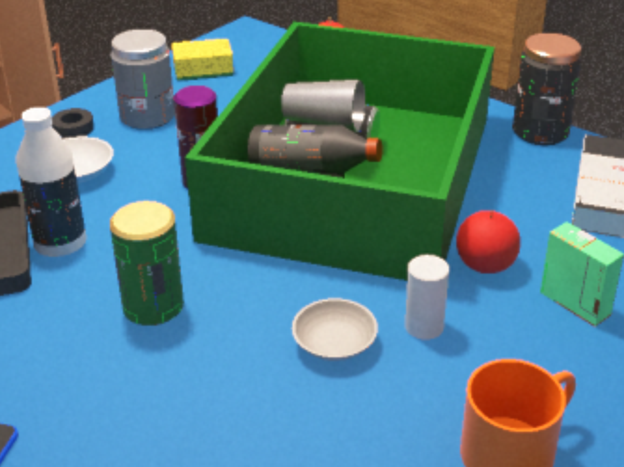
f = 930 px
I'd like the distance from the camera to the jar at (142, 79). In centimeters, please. 129.0 centimetres
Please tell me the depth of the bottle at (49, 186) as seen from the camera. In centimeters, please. 105.1 centimetres
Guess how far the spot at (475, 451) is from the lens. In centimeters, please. 82.5 centimetres
